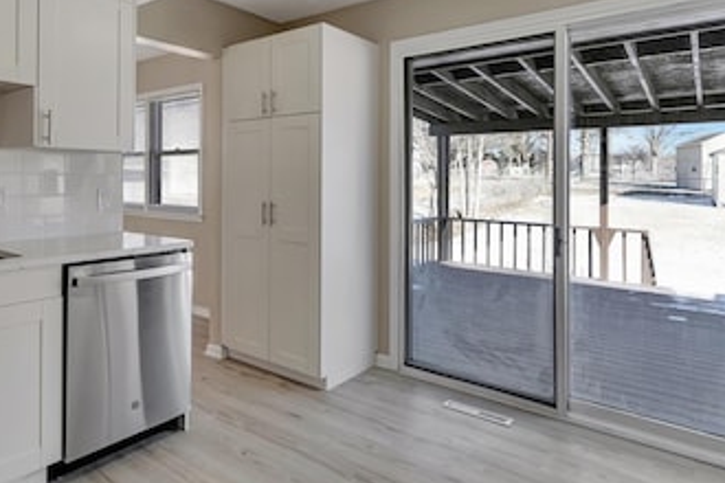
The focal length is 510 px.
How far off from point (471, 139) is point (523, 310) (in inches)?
44.1

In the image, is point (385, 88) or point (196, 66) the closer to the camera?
point (385, 88)

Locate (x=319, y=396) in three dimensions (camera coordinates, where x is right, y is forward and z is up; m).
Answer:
(-0.30, 3.22, -0.89)

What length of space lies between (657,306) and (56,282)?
121 inches

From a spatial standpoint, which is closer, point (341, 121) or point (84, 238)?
point (84, 238)

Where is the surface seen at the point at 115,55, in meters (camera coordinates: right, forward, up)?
(-1.28, 2.34, 0.96)

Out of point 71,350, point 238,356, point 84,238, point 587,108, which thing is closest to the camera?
point 71,350

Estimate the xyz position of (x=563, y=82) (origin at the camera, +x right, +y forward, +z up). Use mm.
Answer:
(1065, 2953, 908)

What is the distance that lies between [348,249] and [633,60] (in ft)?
6.26

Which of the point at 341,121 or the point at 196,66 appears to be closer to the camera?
the point at 341,121

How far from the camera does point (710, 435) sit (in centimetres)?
288

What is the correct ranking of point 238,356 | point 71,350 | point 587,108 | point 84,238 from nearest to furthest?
point 71,350, point 84,238, point 587,108, point 238,356

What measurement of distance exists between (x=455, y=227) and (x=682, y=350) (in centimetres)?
132

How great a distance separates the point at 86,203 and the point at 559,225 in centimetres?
264

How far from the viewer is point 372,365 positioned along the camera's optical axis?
3749 mm

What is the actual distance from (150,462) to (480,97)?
9.14ft

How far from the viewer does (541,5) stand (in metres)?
2.93

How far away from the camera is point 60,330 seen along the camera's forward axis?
202cm

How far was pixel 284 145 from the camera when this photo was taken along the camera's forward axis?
3194 mm

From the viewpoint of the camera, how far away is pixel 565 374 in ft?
10.4

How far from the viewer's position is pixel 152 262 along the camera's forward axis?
7.65 ft

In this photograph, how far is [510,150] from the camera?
3322 mm

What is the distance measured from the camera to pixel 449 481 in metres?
2.49
